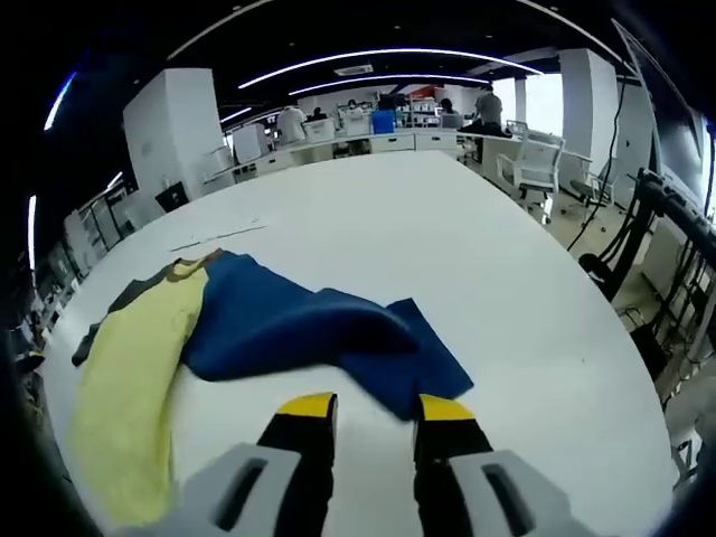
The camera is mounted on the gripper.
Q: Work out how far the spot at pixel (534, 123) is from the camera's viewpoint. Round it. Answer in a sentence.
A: The camera sees the spot at pixel (534, 123) at a depth of 10 feet.
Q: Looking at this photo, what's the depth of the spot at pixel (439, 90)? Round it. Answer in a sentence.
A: The camera sees the spot at pixel (439, 90) at a depth of 14 feet.
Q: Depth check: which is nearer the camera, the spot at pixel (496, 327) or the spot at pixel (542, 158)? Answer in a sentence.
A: Depth-wise, of the spot at pixel (496, 327) and the spot at pixel (542, 158), the nearer is the spot at pixel (496, 327).
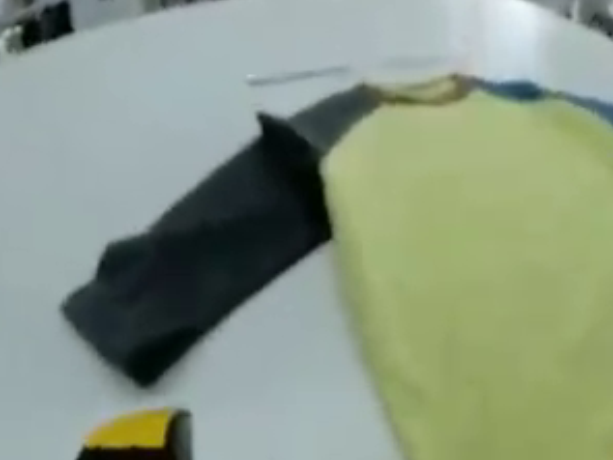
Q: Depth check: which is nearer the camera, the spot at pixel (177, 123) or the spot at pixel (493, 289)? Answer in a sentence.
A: Depth-wise, of the spot at pixel (177, 123) and the spot at pixel (493, 289), the nearer is the spot at pixel (493, 289).
